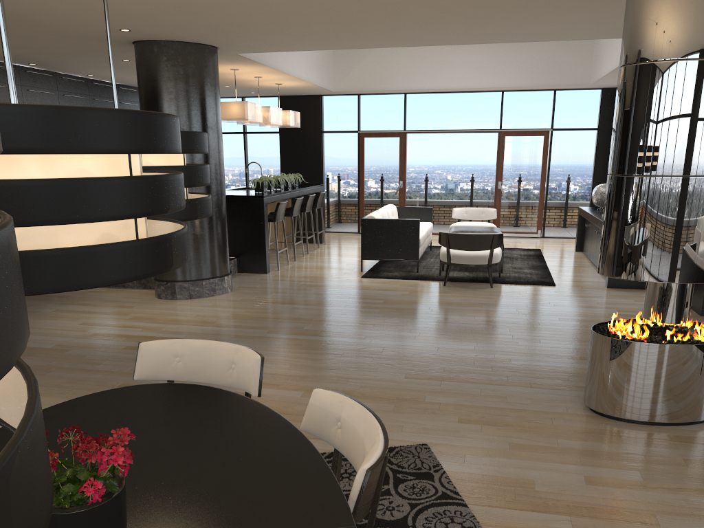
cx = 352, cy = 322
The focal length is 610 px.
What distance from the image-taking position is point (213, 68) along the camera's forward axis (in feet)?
21.7

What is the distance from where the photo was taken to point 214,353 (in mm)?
2683

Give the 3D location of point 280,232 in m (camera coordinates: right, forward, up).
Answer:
(-1.26, 10.63, 1.57)

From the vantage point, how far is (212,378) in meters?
2.70

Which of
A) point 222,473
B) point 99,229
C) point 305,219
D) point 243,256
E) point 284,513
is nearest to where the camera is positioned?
point 99,229

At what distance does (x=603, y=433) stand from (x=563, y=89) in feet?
30.5

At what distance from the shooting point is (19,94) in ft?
26.0

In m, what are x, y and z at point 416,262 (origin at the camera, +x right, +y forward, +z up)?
(0.97, 9.16, 0.89)

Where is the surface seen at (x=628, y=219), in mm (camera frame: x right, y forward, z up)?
(1582, 3470, 586)

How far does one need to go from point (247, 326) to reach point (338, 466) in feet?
12.8

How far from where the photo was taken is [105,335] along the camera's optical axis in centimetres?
559

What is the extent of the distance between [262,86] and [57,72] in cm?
335

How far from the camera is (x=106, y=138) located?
89 cm

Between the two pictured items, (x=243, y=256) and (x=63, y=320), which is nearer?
(x=63, y=320)

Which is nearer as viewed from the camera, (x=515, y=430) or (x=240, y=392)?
(x=515, y=430)

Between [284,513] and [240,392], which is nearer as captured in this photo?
[284,513]

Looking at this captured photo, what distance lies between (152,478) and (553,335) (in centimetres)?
459

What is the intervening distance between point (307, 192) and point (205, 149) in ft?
27.6

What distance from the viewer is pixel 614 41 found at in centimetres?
856

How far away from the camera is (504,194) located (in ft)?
38.5

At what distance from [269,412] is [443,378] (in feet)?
8.64

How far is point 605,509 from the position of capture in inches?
112

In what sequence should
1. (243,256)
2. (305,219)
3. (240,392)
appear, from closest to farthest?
(240,392) < (243,256) < (305,219)
